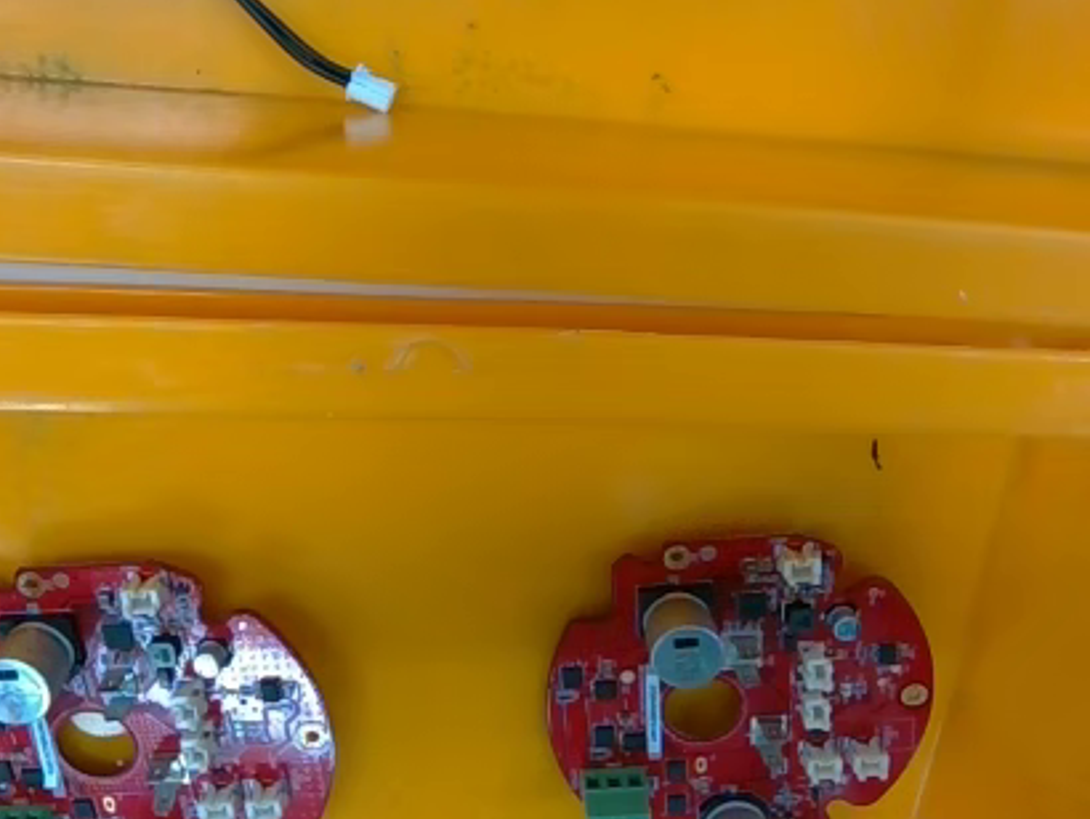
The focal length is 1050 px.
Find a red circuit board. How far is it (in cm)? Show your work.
Location: (865, 674)
Opposite edges: (549, 680), (928, 707)
Span in the image = sqrt((928 - 549)^2 + (707 - 680)^2) = 380 px
Actual span ≈ 9.1 cm
Distance = focal length * actual span / span in the image = 1050 * 9.1 / 380 = 25.1 cm
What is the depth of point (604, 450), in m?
0.23
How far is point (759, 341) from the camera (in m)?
0.16
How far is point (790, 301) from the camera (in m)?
0.15
